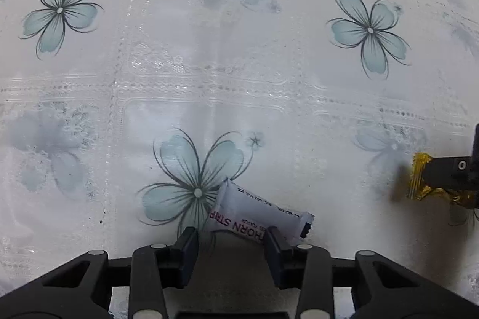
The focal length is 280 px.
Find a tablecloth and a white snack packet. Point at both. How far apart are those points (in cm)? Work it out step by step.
Tablecloth: at (229, 79), depth ≈ 18.1 cm
White snack packet: at (256, 218), depth ≈ 17.7 cm
Gap across the image ≈ 9.2 cm
Depth gap = 18.1 - 17.7 = 0.4 cm
Distance = sqrt(gap across the image^2 + depth gap^2) = sqrt(9.2^2 + 0.4^2) = 9.2 cm
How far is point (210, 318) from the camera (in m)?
0.062
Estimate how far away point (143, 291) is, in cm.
7.2
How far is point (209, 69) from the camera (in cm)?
17.9
